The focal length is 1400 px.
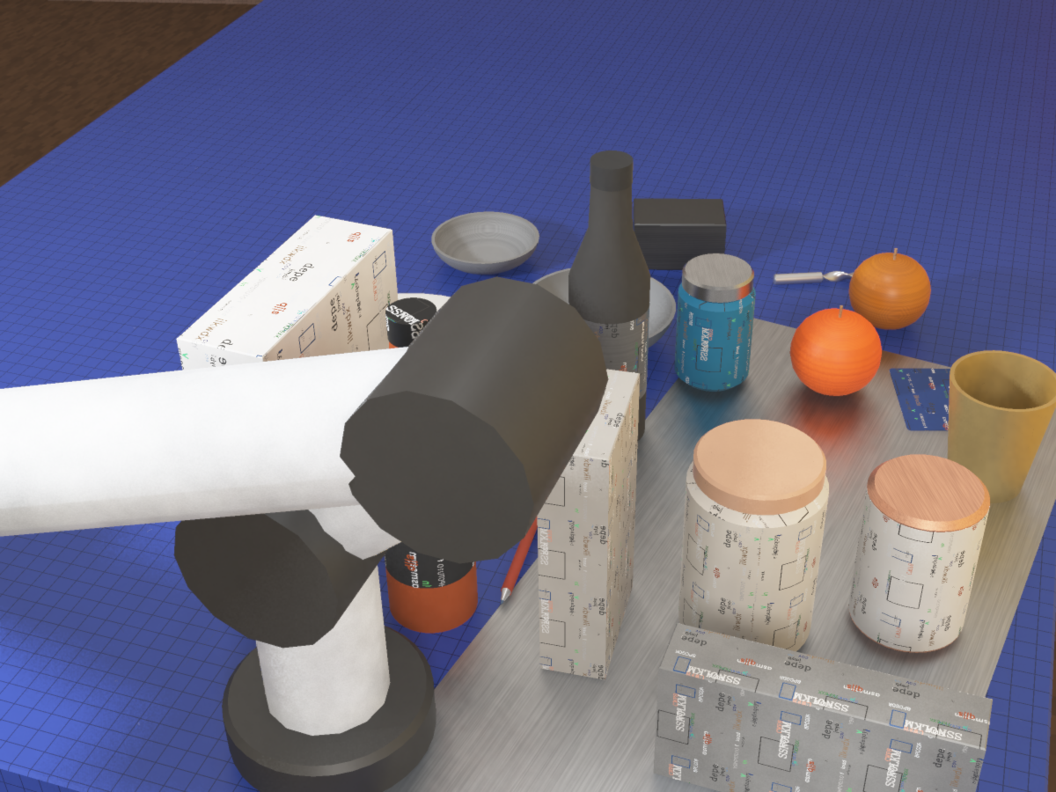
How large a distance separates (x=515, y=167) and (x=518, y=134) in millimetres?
84

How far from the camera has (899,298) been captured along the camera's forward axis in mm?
1175

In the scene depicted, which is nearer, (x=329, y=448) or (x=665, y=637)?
(x=329, y=448)

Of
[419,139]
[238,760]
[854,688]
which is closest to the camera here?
[854,688]

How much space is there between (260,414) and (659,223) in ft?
2.28

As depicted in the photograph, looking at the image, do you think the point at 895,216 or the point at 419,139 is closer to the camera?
the point at 895,216

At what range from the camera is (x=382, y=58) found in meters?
1.75

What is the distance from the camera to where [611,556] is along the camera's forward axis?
2.752ft

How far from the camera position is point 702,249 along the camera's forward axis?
129.1 centimetres

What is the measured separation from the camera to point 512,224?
53.02 inches

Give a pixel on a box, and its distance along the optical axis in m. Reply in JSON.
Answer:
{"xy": [590, 539], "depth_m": 0.820}

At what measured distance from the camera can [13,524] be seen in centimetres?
68.7

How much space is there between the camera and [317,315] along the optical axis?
2.886ft

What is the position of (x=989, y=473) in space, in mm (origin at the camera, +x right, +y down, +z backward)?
(330, 55, -1001)

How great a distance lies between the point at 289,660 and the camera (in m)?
0.78

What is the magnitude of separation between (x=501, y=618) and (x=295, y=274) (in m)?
0.26

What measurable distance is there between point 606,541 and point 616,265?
0.25 meters

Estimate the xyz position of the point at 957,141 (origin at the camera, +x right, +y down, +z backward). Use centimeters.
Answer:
(46.7, -27.7, -152.3)
